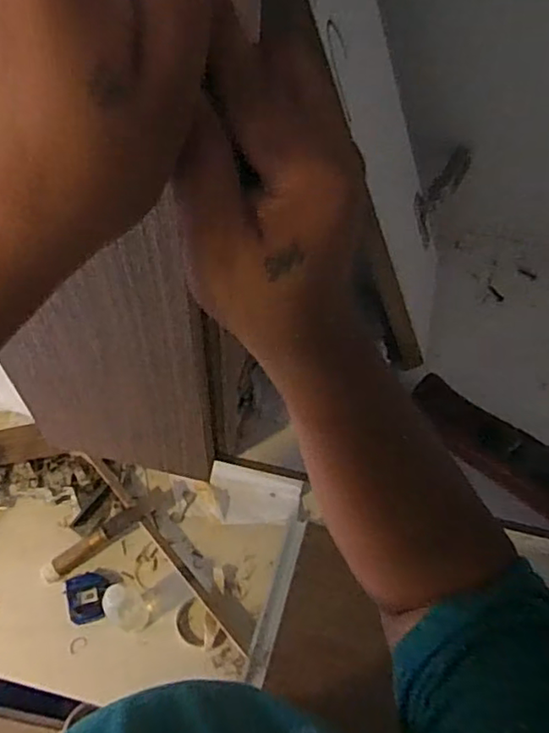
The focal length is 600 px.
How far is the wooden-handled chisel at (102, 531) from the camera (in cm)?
109.5
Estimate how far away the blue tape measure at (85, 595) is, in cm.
104.4
